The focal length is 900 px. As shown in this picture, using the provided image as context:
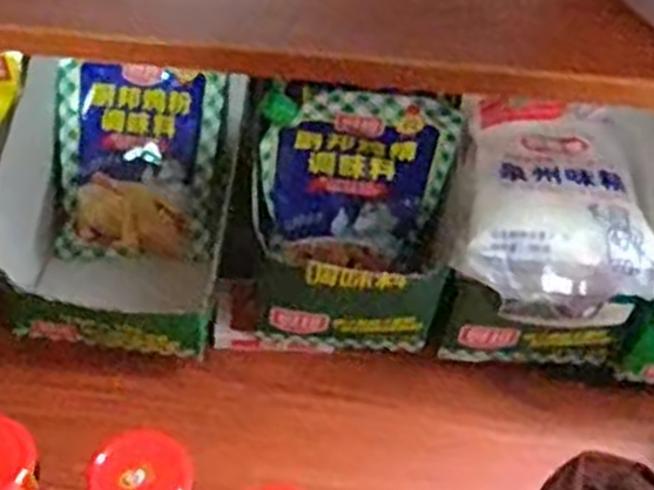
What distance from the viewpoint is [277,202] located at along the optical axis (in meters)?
0.71

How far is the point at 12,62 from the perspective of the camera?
2.243ft

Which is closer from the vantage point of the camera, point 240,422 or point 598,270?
point 598,270

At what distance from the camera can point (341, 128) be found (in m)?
0.65

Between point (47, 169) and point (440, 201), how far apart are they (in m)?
0.33

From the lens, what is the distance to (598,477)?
70.8 centimetres

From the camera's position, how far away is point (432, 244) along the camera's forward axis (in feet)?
2.37

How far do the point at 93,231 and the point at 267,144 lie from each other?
0.18 meters

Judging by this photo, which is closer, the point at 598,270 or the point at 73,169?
the point at 598,270

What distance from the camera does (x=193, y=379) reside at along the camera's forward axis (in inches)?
29.21

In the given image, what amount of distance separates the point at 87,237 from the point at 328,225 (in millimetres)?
209

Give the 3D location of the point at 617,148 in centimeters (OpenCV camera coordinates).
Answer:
(23.1, -7.7, 73.0)

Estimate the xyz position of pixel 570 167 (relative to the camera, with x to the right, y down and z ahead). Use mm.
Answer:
(184, -59, 693)

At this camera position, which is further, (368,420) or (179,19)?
(368,420)

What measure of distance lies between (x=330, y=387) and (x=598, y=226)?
0.26 metres

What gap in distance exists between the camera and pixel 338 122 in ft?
2.13

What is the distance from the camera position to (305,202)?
0.71 meters

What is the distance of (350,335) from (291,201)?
4.69 inches

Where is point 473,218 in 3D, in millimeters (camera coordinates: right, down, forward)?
(108, -19, 668)

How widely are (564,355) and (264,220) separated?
10.67 inches

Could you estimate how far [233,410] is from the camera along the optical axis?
0.74 meters
